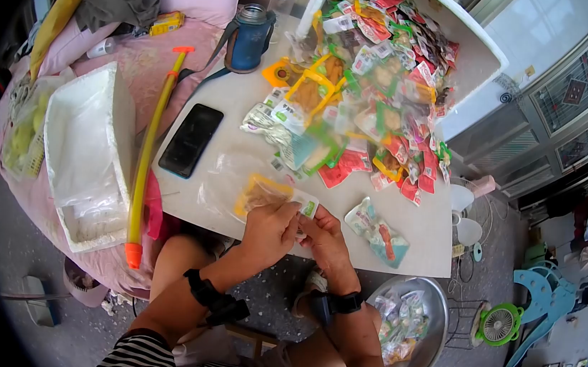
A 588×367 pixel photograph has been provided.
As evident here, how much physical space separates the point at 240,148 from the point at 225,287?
0.871ft

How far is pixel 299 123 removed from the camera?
45.9cm

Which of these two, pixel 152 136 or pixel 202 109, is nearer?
pixel 152 136

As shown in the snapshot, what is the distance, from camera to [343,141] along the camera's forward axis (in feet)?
1.552

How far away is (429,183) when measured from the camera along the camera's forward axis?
1.700 ft

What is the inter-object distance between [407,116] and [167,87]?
60.7 centimetres

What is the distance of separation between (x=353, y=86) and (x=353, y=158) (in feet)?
0.581

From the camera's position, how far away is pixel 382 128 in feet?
1.539

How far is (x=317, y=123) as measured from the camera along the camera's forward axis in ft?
1.573

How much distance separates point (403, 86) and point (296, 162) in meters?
0.347

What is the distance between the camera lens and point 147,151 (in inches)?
14.06

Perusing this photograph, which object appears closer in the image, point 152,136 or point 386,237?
point 152,136

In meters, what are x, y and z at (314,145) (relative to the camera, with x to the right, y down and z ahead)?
(0.043, -0.081, 0.457)

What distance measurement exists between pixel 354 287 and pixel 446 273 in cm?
36.8

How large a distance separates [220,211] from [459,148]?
1517 mm

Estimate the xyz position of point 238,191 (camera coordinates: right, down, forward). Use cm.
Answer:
(-9.7, 1.4, 37.7)

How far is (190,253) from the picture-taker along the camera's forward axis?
31.9 cm

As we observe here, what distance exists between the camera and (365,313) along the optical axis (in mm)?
322

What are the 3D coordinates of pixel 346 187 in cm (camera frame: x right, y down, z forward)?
(11.4, 0.9, 47.1)

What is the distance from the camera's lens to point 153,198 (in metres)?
0.343

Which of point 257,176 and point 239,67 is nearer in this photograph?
point 257,176
